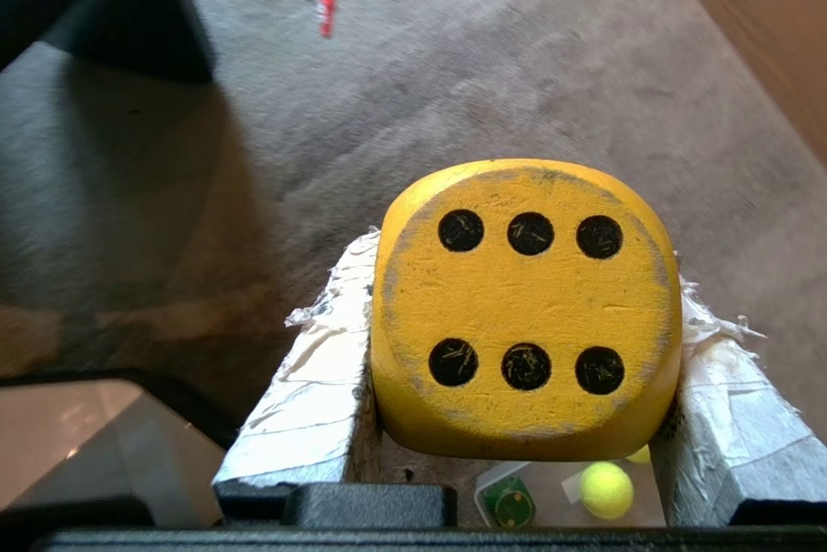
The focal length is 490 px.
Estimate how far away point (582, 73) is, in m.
0.753
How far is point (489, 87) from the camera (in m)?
0.734
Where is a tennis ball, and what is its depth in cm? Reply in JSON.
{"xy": [604, 484], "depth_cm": 60.7}
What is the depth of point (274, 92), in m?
0.699
